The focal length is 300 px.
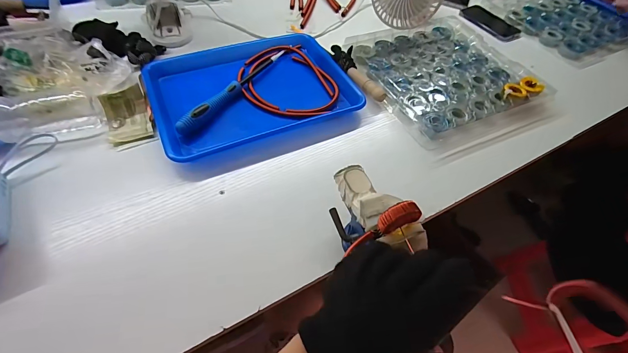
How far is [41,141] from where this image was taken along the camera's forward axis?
1.490ft

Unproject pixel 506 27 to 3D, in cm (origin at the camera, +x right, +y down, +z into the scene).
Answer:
(47.3, -36.7, 74.9)

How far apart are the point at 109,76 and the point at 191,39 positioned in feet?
0.61

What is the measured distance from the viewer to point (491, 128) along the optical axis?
55.1 centimetres

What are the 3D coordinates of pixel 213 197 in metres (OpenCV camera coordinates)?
(-0.140, 0.029, 0.424)

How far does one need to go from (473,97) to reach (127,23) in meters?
0.73

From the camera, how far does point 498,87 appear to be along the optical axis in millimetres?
583

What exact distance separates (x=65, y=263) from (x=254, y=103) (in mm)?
343

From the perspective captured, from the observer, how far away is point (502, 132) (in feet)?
1.87

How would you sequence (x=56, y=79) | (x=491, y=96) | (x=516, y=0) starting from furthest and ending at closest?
(x=516, y=0) → (x=491, y=96) → (x=56, y=79)

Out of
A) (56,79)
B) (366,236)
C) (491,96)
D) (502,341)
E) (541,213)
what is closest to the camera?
(366,236)

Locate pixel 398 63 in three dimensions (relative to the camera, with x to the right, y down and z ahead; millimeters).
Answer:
(169, -226, 607)

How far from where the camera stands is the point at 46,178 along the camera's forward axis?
1.427 feet

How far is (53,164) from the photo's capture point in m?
0.45

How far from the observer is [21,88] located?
0.47 metres

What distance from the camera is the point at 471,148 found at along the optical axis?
1.758 ft

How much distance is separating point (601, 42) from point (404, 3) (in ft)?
1.65

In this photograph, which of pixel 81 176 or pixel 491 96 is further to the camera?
pixel 491 96

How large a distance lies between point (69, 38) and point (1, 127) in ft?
0.83

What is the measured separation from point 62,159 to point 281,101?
1.147ft

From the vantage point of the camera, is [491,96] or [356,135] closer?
[356,135]

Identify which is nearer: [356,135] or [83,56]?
[356,135]

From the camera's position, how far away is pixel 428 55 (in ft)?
2.08
